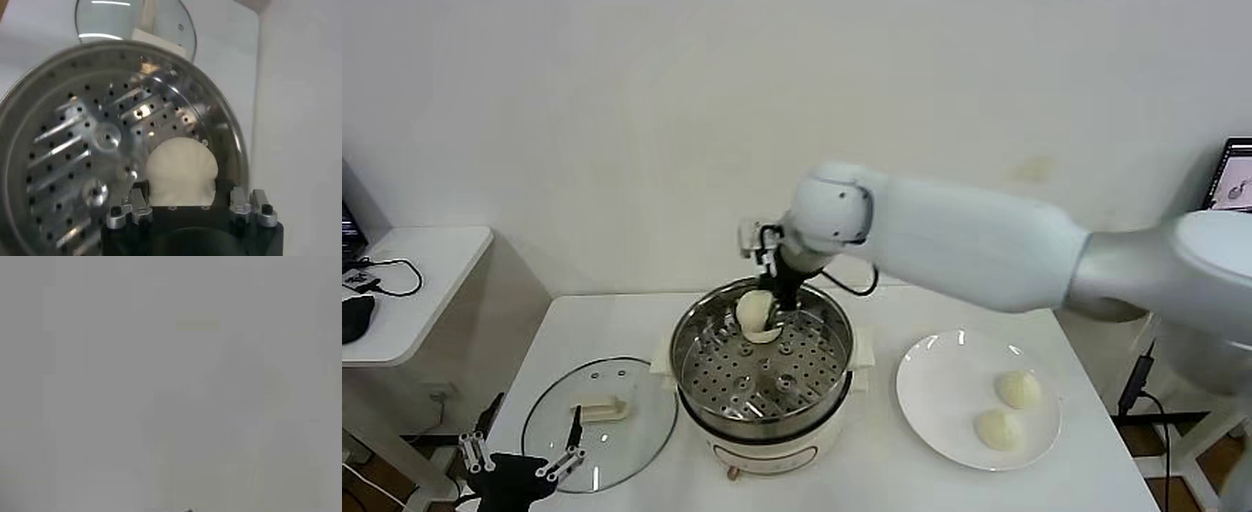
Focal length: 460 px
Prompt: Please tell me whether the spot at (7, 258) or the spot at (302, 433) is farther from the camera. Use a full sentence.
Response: Comparing how far the spot at (7, 258) and the spot at (302, 433) are from the camera, the farther is the spot at (7, 258).

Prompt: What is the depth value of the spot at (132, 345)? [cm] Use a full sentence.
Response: The photo places the spot at (132, 345) at a depth of 75.9 centimeters.

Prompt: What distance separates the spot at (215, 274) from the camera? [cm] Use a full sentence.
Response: The spot at (215, 274) appears at a camera distance of 70.9 centimeters.

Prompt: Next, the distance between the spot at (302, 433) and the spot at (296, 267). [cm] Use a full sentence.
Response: The real-world distance between the spot at (302, 433) and the spot at (296, 267) is approximately 25.2 centimeters.

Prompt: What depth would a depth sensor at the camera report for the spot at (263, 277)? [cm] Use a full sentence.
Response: The spot at (263, 277) lies at roughly 68.7 centimeters from the camera.

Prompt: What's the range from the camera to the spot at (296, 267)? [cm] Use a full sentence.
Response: The spot at (296, 267) sits 67.1 centimeters from the camera.

